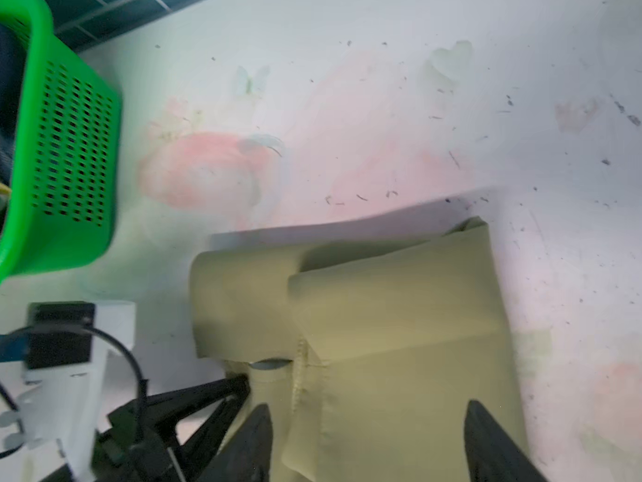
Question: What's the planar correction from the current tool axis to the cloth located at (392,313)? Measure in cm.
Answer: 2.1cm right; 4.7cm down

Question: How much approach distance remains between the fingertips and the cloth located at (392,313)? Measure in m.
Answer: ~0.100m

